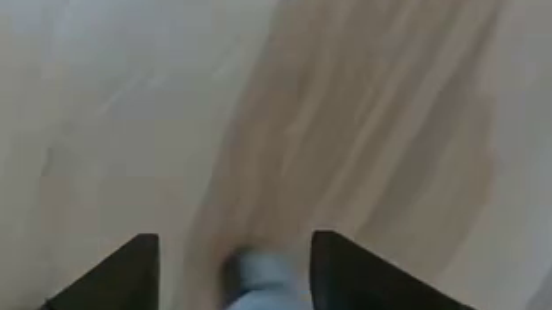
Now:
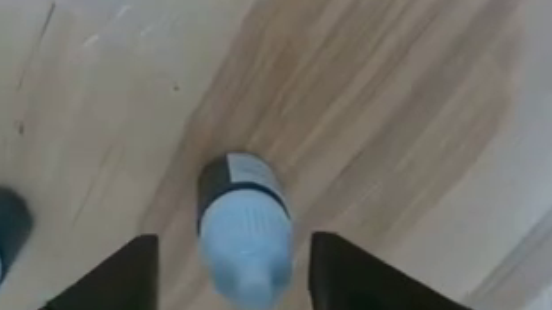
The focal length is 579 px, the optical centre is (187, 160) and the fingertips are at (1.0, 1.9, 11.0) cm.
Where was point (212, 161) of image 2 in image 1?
[222, 264]
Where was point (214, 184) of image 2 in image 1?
[228, 286]
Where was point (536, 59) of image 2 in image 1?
[509, 119]
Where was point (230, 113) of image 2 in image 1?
[230, 217]
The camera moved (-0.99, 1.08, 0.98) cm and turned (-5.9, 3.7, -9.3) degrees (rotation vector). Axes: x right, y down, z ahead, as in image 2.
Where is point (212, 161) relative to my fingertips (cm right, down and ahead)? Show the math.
Same point in image 1: (222, 264)
Lens distortion: small
With the camera's turn undone = (222, 264) rotated by (5.9, -3.7, 9.3) degrees = (172, 205)
Shift in y = 205 − 161 = 44 px
Pixels from centre = 205 − 160 = 45 px
Depth = (focal length × move down − pixels from centre × move ahead) ÷ shift = (579 × 1.08 − 45 × 0.98) ÷ 44 = (625.32 − 44.1) ÷ 44 = 581.22 ÷ 44 = 13.2 cm
Right of the camera = (x − centre x) × depth ÷ focal length = (212 − 187) × 13.2 ÷ 579 = 0.6 cm
Down from the camera = (y − centre y) × depth ÷ focal length = (161 − 160) × 13.2 ÷ 579 = 0.0 cm
From the fingertips = (right, down, depth) − fingertips = (0.6, 0.0, 13.2) − (1.0, 1.9, 11.0) = (-0.4, -1.9, 2.2) cm
Would closing now pinch that exact spot? no
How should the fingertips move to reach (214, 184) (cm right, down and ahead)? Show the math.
Same point in image 1: (228, 286)
Lens distortion: small
With the camera's turn undone = (228, 286) rotated by (5.9, -3.7, 9.3) degrees = (175, 227)
Shift in y = 227 − 184 = 43 px
Pixels from centre = 227 − 160 = 67 px
Depth = (focal length × move down − pixels from centre × move ahead) ÷ shift = (579 × 1.08 − 67 × 0.98) ÷ 43 = (625.32 − 65.66) ÷ 43 = 559.66 ÷ 43 = 13.0 cm
Right of the camera = (x − centre x) × depth ÷ focal length = (214 − 187) × 13.0 ÷ 579 = 0.6 cm
Down from the camera = (y − centre y) × depth ÷ focal length = (184 − 160) × 13.0 ÷ 579 = 0.5 cm
From the fingertips = (right, down, depth) − fingertips = (0.6, 0.5, 13.0) − (1.0, 1.9, 11.0) = (-0.4, -1.4, 2.0) cm
Would closing now pinch that exact spot? no
